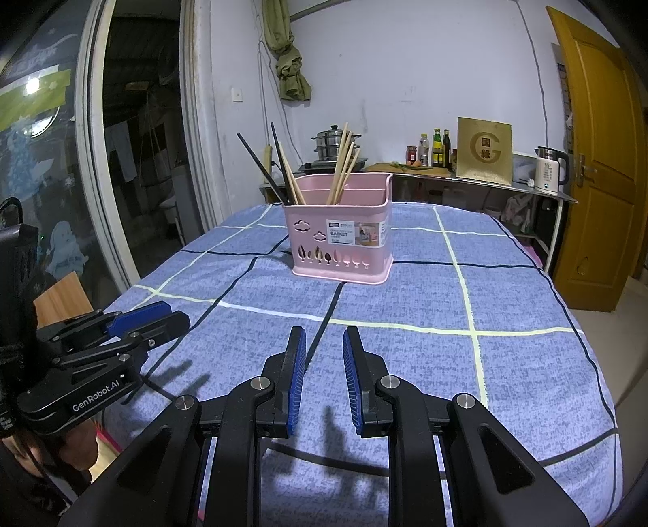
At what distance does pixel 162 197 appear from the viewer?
8.944 feet

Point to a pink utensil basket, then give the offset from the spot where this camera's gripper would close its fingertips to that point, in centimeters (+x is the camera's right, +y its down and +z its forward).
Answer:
(302, 215), offset (-2.9, -11.4, 20.6)

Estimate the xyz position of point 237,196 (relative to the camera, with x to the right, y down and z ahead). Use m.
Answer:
(-0.481, -0.430, 1.304)

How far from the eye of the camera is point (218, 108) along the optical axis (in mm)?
1027

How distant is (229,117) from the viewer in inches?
43.53

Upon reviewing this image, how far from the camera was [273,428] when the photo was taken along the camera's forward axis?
0.063 m

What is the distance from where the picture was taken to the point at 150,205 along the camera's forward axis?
9.129ft

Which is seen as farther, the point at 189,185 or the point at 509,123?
the point at 189,185

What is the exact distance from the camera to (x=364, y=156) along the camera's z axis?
158.3 cm

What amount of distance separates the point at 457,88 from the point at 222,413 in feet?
5.935

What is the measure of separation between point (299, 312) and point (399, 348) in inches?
5.01

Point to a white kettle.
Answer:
(549,168)

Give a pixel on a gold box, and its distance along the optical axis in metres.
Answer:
[484, 150], 0.891 metres

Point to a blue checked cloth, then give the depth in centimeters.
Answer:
(506,365), 18.2 centimeters

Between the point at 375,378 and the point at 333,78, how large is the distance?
1.903 metres

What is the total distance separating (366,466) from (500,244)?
460 millimetres

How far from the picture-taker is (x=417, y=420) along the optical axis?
60 millimetres

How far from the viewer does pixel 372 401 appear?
72 mm

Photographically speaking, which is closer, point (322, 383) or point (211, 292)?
point (322, 383)

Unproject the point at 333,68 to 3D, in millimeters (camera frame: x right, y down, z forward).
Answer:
(80, -1435, 1320)

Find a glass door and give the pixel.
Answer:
(49, 162)
